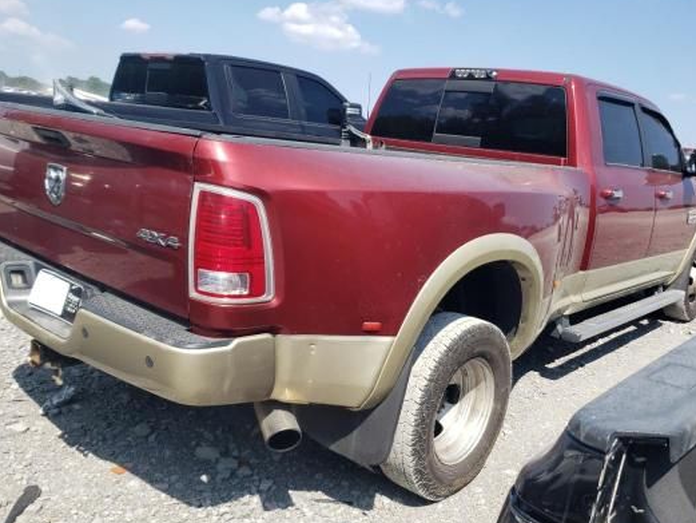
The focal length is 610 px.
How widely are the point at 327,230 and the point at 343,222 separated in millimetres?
65

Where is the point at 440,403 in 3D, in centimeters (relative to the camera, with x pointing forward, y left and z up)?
(248, -37, -57)

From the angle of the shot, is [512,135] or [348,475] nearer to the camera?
[348,475]

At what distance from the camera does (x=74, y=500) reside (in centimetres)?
248

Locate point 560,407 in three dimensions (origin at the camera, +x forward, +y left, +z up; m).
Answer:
(3.65, -1.27, -0.87)

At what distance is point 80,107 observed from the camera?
10.3 ft

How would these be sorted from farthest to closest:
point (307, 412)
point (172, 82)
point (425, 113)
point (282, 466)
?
point (172, 82)
point (425, 113)
point (282, 466)
point (307, 412)

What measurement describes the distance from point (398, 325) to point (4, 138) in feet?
6.50

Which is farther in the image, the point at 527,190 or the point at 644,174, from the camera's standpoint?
the point at 644,174

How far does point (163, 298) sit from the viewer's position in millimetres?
2051

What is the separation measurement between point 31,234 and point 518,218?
215 centimetres

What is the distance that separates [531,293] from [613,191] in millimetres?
1102

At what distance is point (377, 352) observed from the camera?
7.17ft

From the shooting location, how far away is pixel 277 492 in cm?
264

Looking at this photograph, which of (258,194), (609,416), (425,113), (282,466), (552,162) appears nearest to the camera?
(609,416)

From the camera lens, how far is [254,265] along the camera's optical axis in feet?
6.19

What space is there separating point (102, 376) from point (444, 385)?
6.88 feet

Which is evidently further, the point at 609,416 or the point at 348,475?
the point at 348,475

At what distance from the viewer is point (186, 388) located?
1.88 m

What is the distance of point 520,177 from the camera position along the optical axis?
2.90 metres

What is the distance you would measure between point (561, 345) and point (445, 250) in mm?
2795

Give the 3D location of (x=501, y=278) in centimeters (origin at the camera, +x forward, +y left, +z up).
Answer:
(308, -78, -9)

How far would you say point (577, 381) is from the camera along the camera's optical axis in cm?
407
